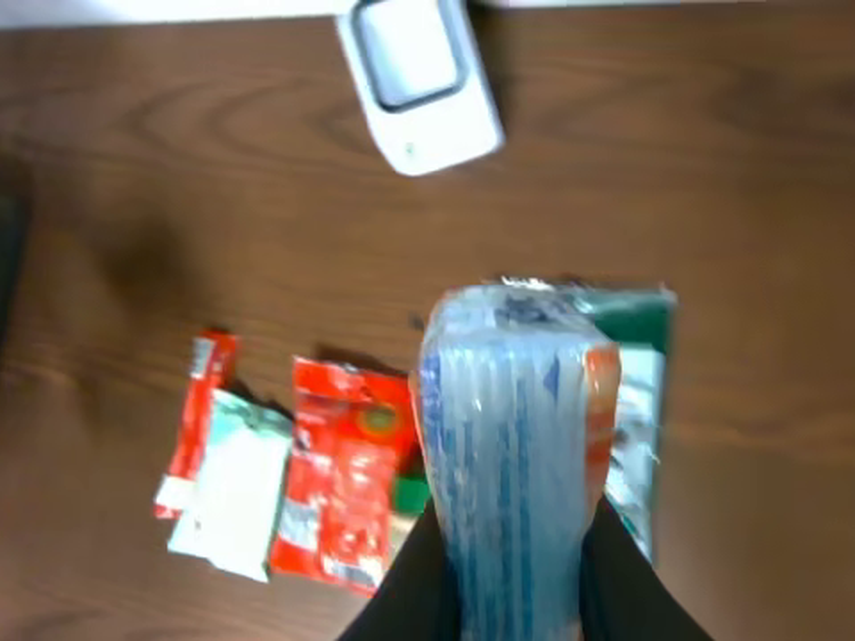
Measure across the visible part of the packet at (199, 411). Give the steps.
True size ≈ 15.6 cm
Opposite edges: (174, 516), (220, 331)
Size in the image = sqrt((220 - 174)^2 + (516 - 331)^2) = 191 px
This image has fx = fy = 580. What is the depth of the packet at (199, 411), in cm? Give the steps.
Distance = focal length * true size / size in the image = 580 * 15.6 / 191 = 47.4 cm
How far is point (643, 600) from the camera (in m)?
0.060
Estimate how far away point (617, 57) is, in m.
0.466
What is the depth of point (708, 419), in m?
0.416
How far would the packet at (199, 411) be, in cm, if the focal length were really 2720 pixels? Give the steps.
Distance = focal length * true size / size in the image = 2720 * 15.6 / 191 = 222.2 cm
